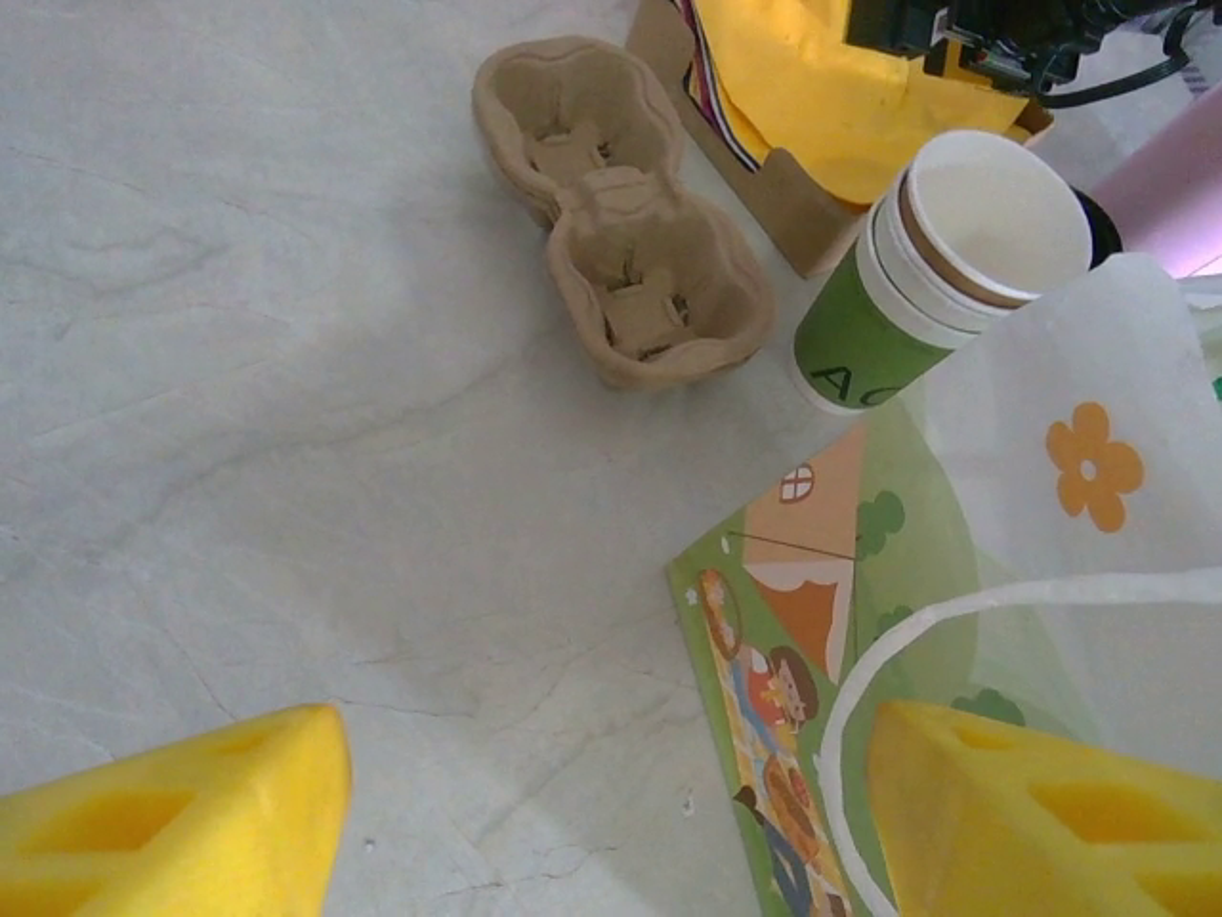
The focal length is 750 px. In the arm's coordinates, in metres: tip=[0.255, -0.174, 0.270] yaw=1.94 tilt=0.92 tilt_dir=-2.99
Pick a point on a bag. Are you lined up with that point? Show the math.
Bag: pixel (1033, 488)
Where the gripper would land, going straight down: (444, 789)
Offset right in the image ≈ 0.107 m
Offset up in the image ≈ 0.056 m
Image right, in the arm's axes = (cos(yaw), sin(yaw)) = (cos(1.94), sin(1.94)) = (-0.361, 0.933)
Image up, in the arm's axes = (-sin(yaw), cos(yaw)) = (-0.933, -0.361)
Move = offset right × image right + offset up × image up = 0.107 × (-0.361, 0.933) + 0.056 × (-0.933, -0.361) = (-0.091, 0.080) m
New position = tip + move = (0.255, -0.174) + (-0.091, 0.080) = (0.164, -0.094) m
Length of the move = √((-0.091)² + 0.080²) = 0.121 m
Lined up (within 0.02 m)? 0.121 ≥ 0.02, so no
